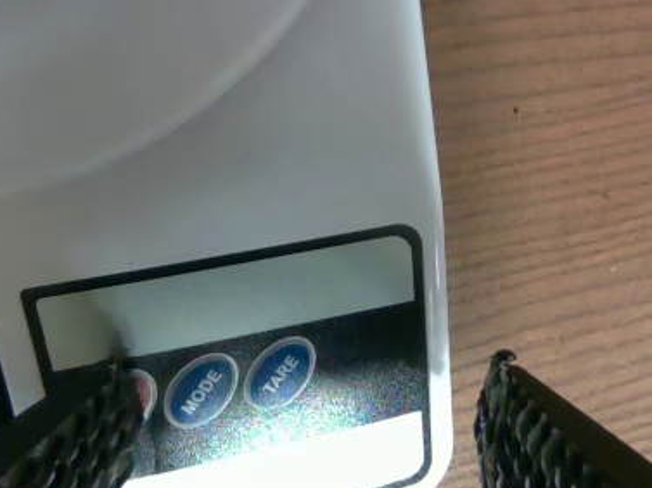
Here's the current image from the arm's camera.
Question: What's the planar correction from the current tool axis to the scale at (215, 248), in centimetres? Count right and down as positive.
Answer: -1.5, -2.4

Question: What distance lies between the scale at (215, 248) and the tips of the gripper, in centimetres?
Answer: 3.0

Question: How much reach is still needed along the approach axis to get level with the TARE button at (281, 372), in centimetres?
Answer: 0.6

